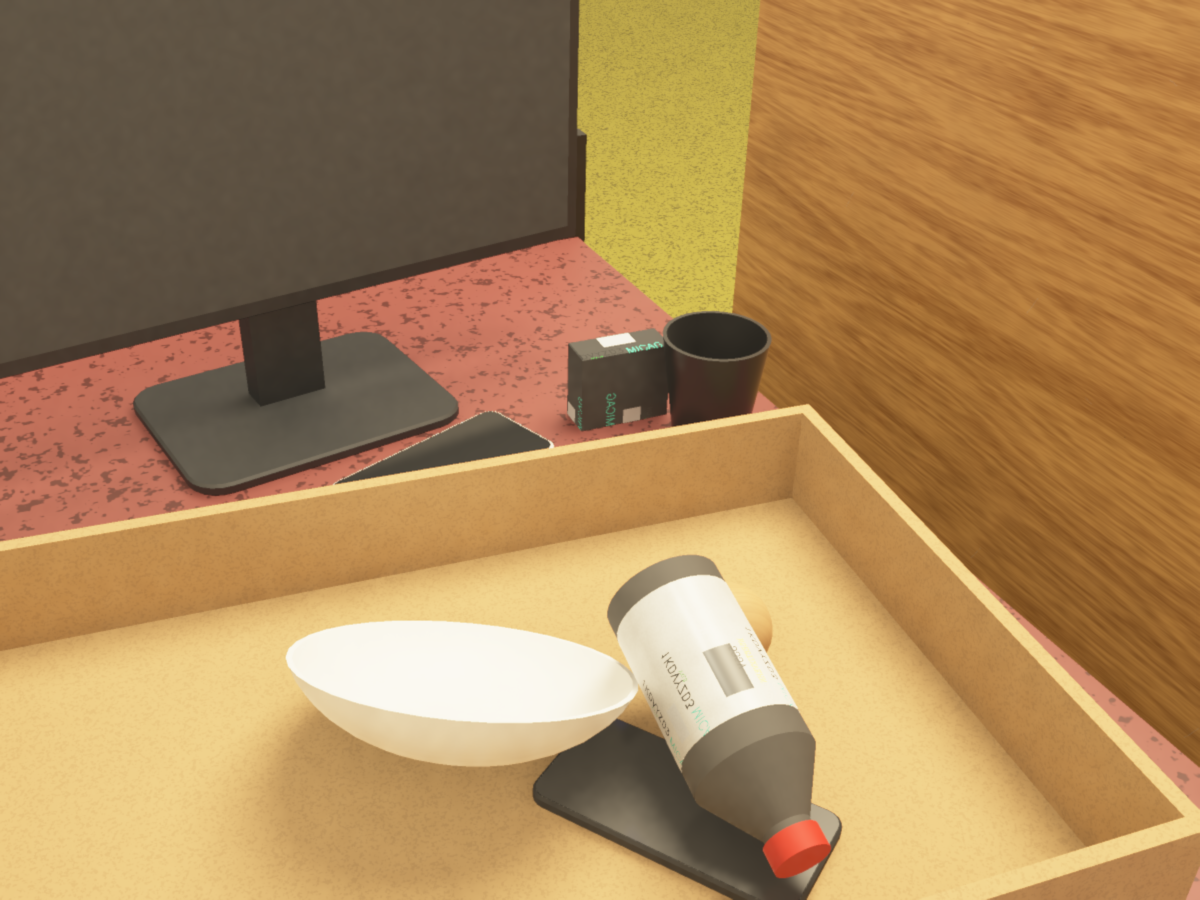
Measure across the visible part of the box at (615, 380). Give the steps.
True size ≈ 7.1 cm
Edges: (608, 336), (623, 422)
Size in pixels = √((623 − 608)² + (422 − 336)²) = 87 px
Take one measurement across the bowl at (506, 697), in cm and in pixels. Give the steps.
True size ≈ 16.5 cm
Edges: (296, 682), (626, 706)
Size in pixels = √((626 − 296)² + (706 − 682)²) = 331 px
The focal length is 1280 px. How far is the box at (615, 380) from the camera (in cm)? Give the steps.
Depth = focal length × true size ÷ size in pixels = 1280 × 7.1 ÷ 87 = 104.5 cm
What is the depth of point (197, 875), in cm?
63.8
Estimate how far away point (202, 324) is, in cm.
93.5
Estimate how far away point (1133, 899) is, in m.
0.597
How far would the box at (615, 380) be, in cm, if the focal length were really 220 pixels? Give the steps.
Depth = focal length × true size ÷ size in pixels = 220 × 7.1 ÷ 87 = 18.0 cm
